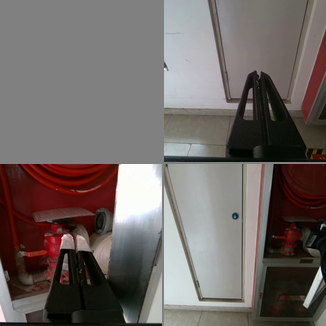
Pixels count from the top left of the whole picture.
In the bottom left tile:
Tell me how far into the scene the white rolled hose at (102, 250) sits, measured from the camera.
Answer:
About 60.8 cm.
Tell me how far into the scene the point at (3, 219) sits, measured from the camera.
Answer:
About 50.4 cm.
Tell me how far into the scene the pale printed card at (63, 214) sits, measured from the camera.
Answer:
About 50.2 cm.
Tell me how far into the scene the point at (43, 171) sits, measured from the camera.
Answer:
About 46.1 cm.
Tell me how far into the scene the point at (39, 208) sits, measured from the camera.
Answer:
About 56.7 cm.
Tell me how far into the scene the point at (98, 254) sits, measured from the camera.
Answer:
About 60.6 cm.
